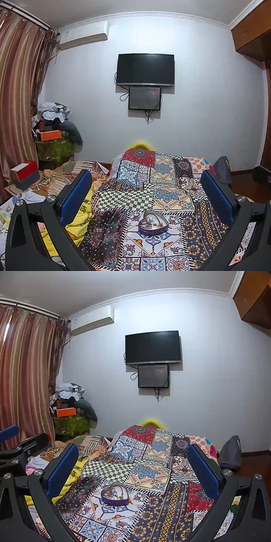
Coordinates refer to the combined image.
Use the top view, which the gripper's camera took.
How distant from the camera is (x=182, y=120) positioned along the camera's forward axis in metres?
1.623

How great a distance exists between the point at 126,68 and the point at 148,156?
3.786 ft

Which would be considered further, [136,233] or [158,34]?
[158,34]

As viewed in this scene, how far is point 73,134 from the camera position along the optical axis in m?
1.678

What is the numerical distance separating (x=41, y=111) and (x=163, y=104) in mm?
1664

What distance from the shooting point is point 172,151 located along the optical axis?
5.655 ft

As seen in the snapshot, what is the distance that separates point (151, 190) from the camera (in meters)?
0.578

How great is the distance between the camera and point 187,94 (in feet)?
5.089

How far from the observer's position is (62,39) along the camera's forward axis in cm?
145.9

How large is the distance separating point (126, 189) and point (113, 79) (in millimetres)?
1425

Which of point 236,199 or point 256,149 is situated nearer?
point 236,199

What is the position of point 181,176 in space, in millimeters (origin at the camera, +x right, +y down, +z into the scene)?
(309, 289, 837)

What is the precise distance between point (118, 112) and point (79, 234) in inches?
58.97

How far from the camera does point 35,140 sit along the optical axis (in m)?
1.383

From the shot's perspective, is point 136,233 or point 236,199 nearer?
point 236,199

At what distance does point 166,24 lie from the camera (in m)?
1.376

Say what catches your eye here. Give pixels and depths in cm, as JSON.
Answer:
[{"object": "purple heart-shaped box", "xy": [153, 225], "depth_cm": 36.6}, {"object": "air conditioner", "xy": [83, 37], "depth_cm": 144.0}, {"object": "orange box", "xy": [51, 135], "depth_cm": 137.4}, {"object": "dark television", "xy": [145, 70], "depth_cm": 149.1}, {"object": "smaller screen", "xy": [144, 98], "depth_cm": 156.0}, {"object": "yellow blanket", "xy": [79, 218], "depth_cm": 46.2}]

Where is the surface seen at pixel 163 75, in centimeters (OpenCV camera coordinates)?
(33.1, -74.1, 147.7)
